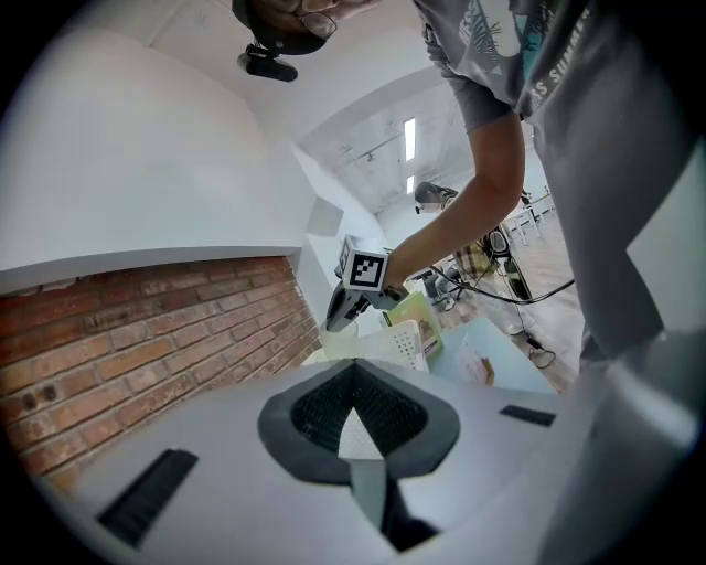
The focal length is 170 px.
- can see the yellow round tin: no
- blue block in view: no
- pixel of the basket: (407, 345)
